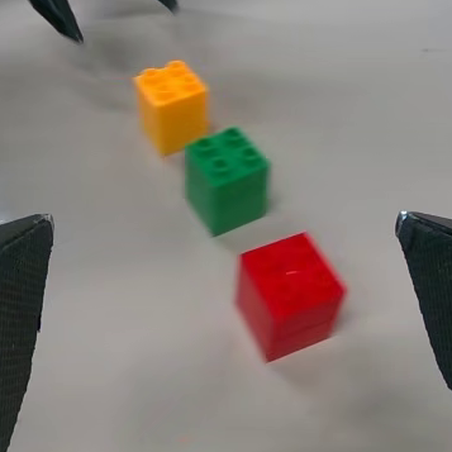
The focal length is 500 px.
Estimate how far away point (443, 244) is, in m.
0.09
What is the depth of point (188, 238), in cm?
24.5
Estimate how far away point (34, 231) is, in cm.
8.8
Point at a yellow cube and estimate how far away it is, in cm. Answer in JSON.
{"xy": [172, 95], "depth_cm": 26.7}
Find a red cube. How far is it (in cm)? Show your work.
Location: (290, 289)
Edge pixels: (265, 245), (313, 341)
Apparent span = √((313 - 265)² + (341 - 245)²) = 107 px
Actual span ≈ 4.3 cm
Distance from the camera = focal length × actual span / apparent span = 500 × 4.3 / 107 = 20.1 cm
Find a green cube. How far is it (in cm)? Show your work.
Location: (228, 171)
Edge pixels: (210, 137), (245, 223)
Apparent span = √((245 - 210)² + (223 - 137)²) = 93 px
Actual span ≈ 4.6 cm
Distance from the camera = focal length × actual span / apparent span = 500 × 4.6 / 93 = 24.7 cm
